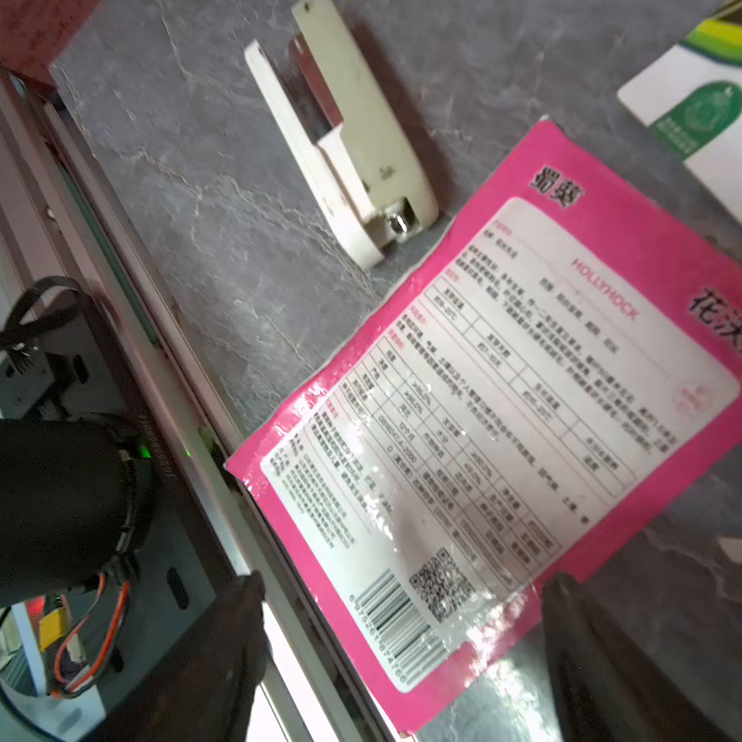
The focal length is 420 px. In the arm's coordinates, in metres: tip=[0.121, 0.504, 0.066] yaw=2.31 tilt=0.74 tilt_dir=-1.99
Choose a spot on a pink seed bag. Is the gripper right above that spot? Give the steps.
Pink seed bag: pixel (517, 412)
Spot straight below the gripper: (448, 553)
Gap right in the image ≈ 0.025 m
Gap up in the image ≈ 0.044 m
Image right, in the arm's axes = (cos(yaw), sin(yaw)) = (cos(2.31), sin(2.31)) = (-0.674, 0.739)
Image up, in the arm's axes = (-sin(yaw), cos(yaw)) = (-0.739, -0.674)
Move = gap right × image right + gap up × image up = 0.025 × (-0.674, 0.739) + 0.044 × (-0.739, -0.674) = (-0.049, -0.011) m
New position = tip + move = (0.121, 0.504) + (-0.049, -0.011) = (0.072, 0.493) m
Distance to move = √((-0.049)² + (-0.011)²) = 0.050 m
Lined up (within 0.02 m)? 0.050 ≥ 0.02, so no
